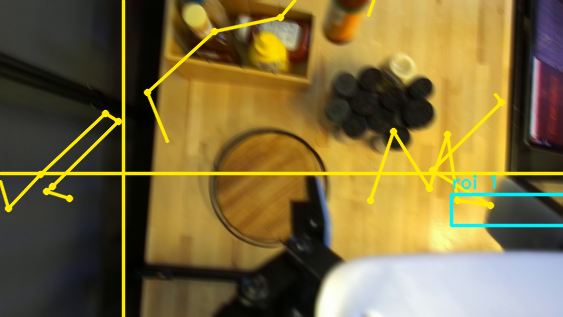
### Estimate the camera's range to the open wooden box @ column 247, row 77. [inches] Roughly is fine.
about 24 inches

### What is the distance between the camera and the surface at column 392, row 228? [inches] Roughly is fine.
about 26 inches

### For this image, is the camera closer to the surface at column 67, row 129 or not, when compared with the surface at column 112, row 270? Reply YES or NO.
YES

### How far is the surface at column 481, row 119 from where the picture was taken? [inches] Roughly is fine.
about 26 inches

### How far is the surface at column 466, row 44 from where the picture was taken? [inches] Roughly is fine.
about 26 inches

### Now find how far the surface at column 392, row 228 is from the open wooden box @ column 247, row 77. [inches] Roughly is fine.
about 17 inches

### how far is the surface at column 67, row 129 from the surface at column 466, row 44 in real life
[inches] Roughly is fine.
about 34 inches

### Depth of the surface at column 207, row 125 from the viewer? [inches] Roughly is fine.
about 27 inches

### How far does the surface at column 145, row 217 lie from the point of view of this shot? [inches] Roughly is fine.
about 28 inches

